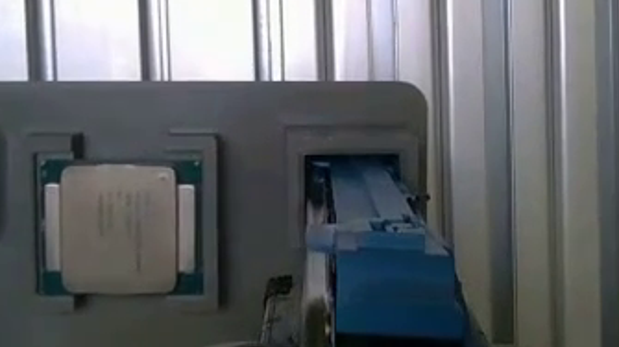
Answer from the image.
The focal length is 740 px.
The true width of the small square silver chip at 119,209 is 37 millimeters.
The small square silver chip at 119,209 has a depth from the camera of 236 millimeters.
